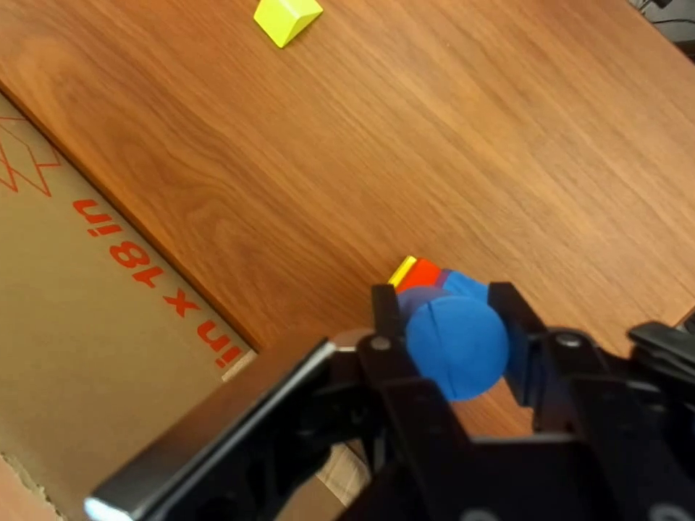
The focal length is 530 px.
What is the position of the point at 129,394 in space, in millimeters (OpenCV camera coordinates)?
(-118, 73, 292)

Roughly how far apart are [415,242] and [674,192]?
18.2 cm

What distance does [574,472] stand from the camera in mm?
87

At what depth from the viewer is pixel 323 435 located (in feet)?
0.392

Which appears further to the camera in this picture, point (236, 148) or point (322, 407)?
point (236, 148)

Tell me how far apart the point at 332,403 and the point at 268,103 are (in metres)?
0.312

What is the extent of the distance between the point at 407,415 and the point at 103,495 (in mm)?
49

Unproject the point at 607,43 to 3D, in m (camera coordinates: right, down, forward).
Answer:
(0.180, -0.151, 0.365)

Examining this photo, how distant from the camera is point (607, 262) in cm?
36.9

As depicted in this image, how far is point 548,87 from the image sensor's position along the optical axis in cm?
37.0

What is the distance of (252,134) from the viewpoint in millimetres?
388

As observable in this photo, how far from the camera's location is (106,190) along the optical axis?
1.324 feet

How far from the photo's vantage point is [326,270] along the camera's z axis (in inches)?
15.19

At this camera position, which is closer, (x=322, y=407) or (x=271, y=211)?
(x=322, y=407)

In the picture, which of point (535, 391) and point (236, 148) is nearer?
point (535, 391)

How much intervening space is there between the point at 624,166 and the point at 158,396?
33.9cm

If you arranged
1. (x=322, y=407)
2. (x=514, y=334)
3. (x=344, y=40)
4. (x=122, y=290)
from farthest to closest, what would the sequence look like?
(x=344, y=40)
(x=122, y=290)
(x=514, y=334)
(x=322, y=407)

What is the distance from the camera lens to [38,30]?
39.8cm

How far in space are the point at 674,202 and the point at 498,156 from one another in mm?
125

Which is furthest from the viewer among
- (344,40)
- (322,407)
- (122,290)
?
(344,40)

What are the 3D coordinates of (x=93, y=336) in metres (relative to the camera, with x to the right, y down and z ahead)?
(-0.143, 0.043, 0.303)

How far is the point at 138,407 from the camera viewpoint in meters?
0.289

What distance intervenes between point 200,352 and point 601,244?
28.9cm
